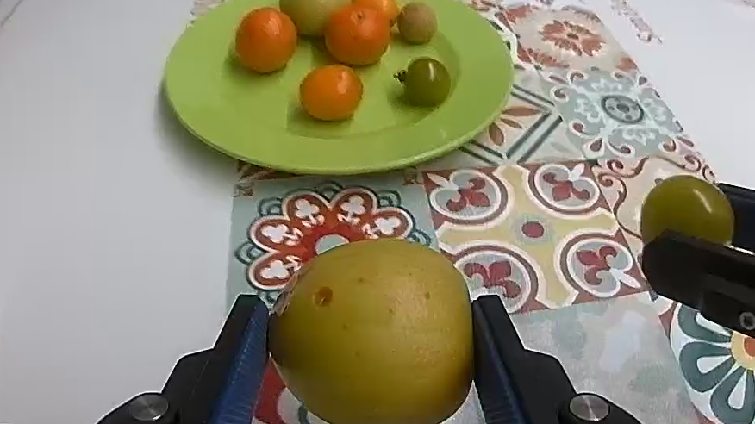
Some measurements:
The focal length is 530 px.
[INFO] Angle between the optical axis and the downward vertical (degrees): 40°
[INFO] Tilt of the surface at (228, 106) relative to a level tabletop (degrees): 21°
